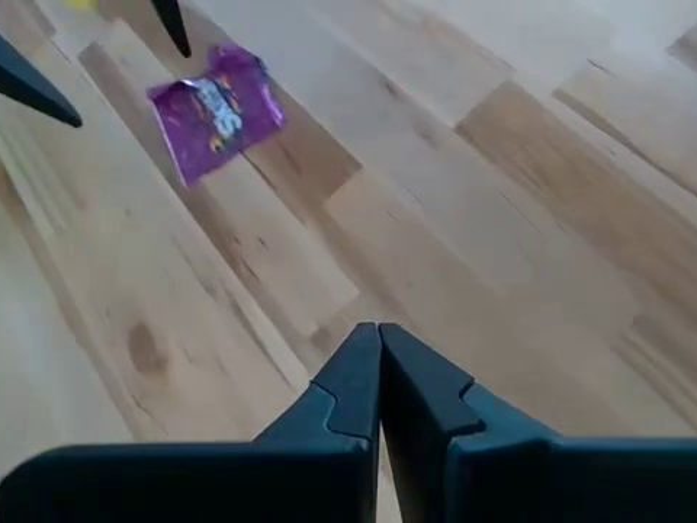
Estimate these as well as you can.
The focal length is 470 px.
Can you tell how far the spot at pixel (93, 224) is from the camera? -> 287mm
Which has more distance from the camera: the spot at pixel (443, 452) or the spot at pixel (673, 80)? -> The spot at pixel (673, 80)
Along the viewing direction, how far away is the spot at pixel (31, 95)? -> 209mm
For this image, determine the depth of the spot at pixel (199, 449). -> 35mm
Quick one: depth of the spot at pixel (215, 313)? -> 245mm
The spot at pixel (228, 281) — depth? -> 248mm
The spot at pixel (215, 313) is how far from the spot at pixel (93, 224)? -> 110mm
